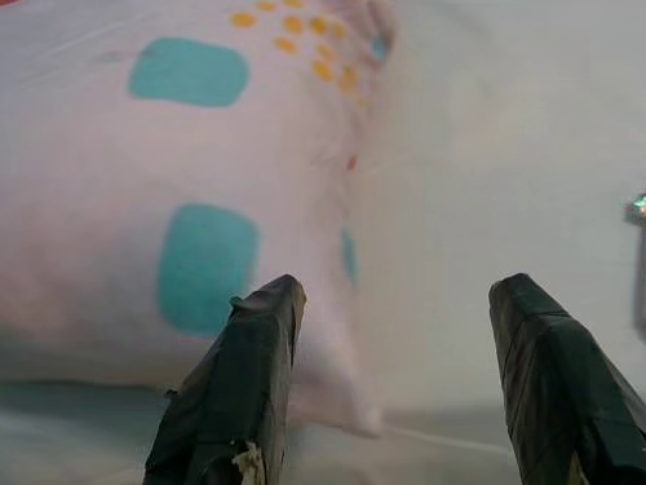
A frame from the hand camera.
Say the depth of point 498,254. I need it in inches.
12.9 inches from the camera.
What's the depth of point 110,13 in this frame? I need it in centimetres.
I'd estimate 26.6 centimetres.
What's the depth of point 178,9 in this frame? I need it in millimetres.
It's roughly 275 millimetres from the lens.
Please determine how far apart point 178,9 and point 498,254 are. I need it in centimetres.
Roughly 23.5 centimetres in a straight line.
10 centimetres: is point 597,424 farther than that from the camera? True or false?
false
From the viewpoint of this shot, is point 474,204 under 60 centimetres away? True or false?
true
